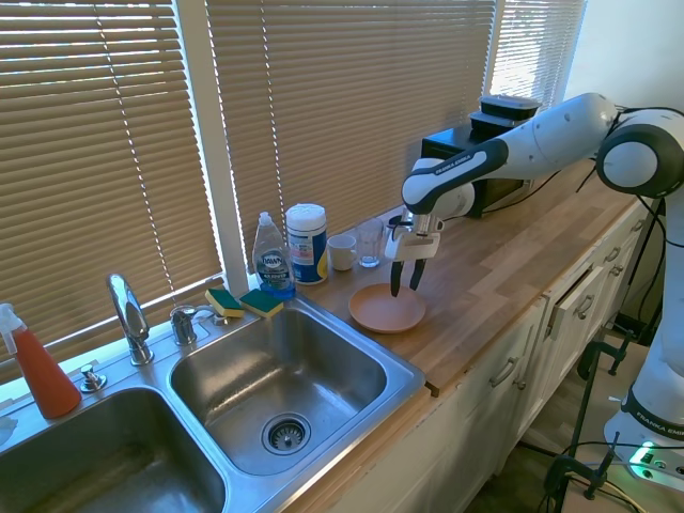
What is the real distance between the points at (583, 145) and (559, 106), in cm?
8.2
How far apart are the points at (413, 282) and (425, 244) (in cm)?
11.5
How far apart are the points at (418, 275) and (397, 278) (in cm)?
9.5
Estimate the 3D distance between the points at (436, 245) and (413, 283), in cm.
12.2
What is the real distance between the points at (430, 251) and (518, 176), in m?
0.36
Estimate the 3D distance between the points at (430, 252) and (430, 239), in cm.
3.6
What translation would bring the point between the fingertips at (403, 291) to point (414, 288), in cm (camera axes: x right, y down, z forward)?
3.3, -0.7, 2.5
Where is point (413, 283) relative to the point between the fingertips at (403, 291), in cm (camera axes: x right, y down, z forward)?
3.0, -1.8, 2.7
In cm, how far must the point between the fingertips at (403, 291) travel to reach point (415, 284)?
4.4
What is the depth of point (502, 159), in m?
0.79
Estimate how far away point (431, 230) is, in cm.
106.4
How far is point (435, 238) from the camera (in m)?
1.14
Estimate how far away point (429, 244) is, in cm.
112.6
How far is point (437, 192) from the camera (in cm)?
88.7
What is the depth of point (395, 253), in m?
1.02
